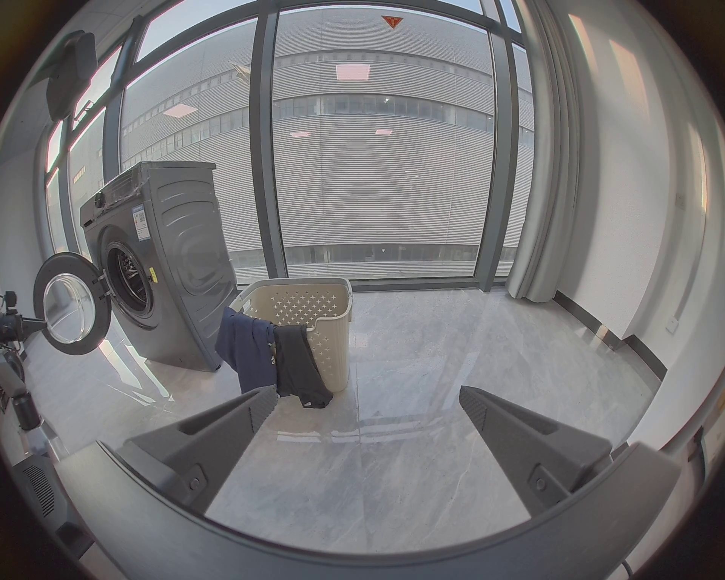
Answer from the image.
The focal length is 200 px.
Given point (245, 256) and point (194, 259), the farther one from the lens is point (245, 256).
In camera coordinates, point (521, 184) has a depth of 106.8 cm.
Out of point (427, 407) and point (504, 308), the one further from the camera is point (504, 308).
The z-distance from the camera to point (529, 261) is 106.0 cm.
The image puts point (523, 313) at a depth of 107.1 cm.
